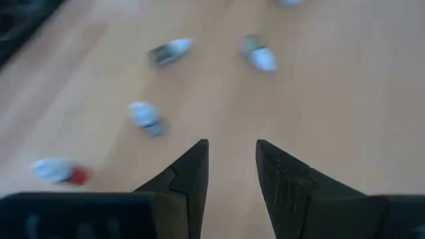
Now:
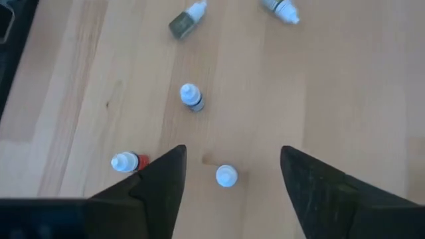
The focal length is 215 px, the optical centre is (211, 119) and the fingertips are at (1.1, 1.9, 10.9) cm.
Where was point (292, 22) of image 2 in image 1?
[267, 69]
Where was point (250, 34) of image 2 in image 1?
[224, 73]
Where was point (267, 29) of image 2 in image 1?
[243, 71]
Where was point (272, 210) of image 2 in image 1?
out of view
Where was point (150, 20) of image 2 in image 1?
[138, 47]
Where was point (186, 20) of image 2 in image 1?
[168, 50]
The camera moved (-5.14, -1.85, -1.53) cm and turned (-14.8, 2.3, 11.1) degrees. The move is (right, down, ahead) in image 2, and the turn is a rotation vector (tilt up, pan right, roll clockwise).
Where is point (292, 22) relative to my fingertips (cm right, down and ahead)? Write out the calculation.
In image 1: (267, 69)
Lens distortion: small
Without the rotation = (267, 69) rotated by (14.8, -2.3, -11.1) degrees = (246, -4)
Disparity in x = 246 − 292 = -46 px
Pixels from centre = 246 − 211 = 35 px
Depth = (focal length × move right − pixels from centre × move ahead) ÷ disparity = (215 × (-5.14) − 35 × (-1.53)) ÷ (-46) = (-1105.1 − (-53.55)) ÷ (-46) = -1051.55 ÷ (-46) = 22.9 cm
Right of the camera = (x − centre x) × depth ÷ focal length = (292 − 211) × 22.9 ÷ 215 = 8.6 cm
Down from the camera = (y − centre y) × depth ÷ focal length = (22 − 119) × 22.9 ÷ 215 = -10.3 cm
From the fingertips = (right, down, depth) − fingertips = (8.6, -10.3, 22.9) − (1.1, 1.9, 10.9) = (7.5, -12.2, 12.0) cm
Would closing now pinch that exact spot? no
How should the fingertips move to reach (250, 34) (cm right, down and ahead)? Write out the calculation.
In image 1: (224, 73)
Lens distortion: small
Without the rotation = (224, 73) rotated by (14.8, -2.3, -11.1) degrees = (200, 9)
Disparity in x = 200 − 250 = -50 px
Pixels from centre = 200 − 211 = -11 px
Depth = (focal length × move right − pixels from centre × move ahead) ÷ disparity = (215 × (-5.14) − (-11) × (-1.53)) ÷ (-50) = (-1105.1 − 16.83) ÷ (-50) = -1121.93 ÷ (-50) = 22.4 cm
Right of the camera = (x − centre x) × depth ÷ focal length = (250 − 211) × 22.4 ÷ 215 = 4.1 cm
Down from the camera = (y − centre y) × depth ÷ focal length = (34 − 119) × 22.4 ÷ 215 = -8.9 cm
From the fingertips = (right, down, depth) − fingertips = (4.1, -8.9, 22.4) − (1.1, 1.9, 10.9) = (3.0, -10.8, 11.5) cm
Would closing now pinch that exact spot? no
